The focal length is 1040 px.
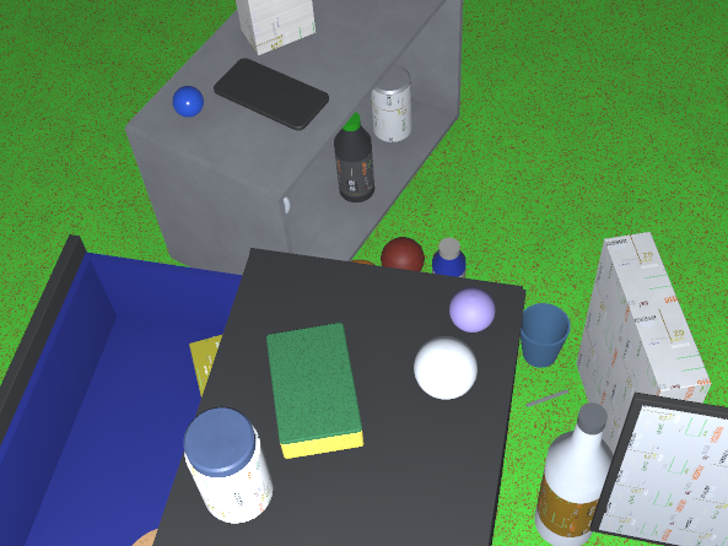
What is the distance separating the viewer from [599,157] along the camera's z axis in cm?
171.9

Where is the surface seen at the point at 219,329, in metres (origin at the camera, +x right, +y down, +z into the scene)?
(-0.165, 0.065, 1.178)

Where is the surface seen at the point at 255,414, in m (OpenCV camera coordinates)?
(-0.099, 0.130, 0.952)

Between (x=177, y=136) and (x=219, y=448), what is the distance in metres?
0.673

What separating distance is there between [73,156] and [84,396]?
29.70 inches

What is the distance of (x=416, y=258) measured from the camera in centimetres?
155.8

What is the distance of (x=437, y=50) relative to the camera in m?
1.682

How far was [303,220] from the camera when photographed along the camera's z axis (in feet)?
5.471

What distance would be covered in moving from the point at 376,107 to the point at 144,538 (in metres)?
0.876

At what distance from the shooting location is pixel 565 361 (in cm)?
150.8

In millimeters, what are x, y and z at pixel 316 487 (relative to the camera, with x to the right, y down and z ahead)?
(-42, 188, 909)

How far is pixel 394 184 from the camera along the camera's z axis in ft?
5.574

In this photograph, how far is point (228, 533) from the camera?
889 millimetres

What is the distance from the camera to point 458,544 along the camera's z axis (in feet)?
2.868

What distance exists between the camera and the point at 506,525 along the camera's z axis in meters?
1.374
